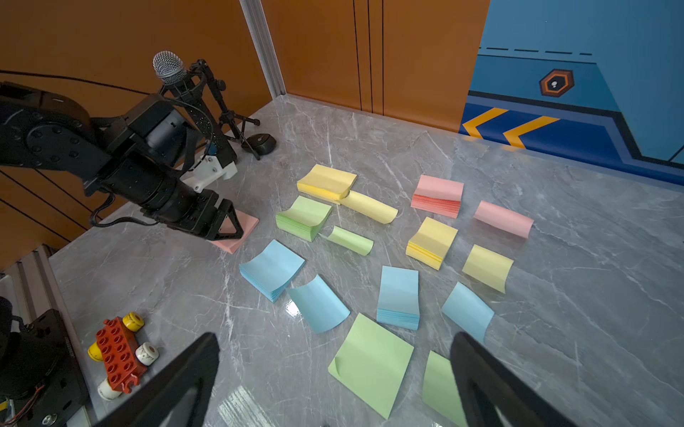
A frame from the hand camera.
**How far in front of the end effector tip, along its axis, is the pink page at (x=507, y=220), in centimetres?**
27 centimetres.

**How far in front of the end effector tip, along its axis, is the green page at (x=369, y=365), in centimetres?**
11 centimetres.

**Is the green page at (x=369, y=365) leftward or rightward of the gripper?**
Right.

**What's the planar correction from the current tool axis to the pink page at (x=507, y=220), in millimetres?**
Right 269 millimetres; down 95 millimetres.

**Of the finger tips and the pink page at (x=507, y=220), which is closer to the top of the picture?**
The pink page at (x=507, y=220).

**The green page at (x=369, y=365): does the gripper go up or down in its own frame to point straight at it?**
Down.

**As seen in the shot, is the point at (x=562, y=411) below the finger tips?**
Yes.

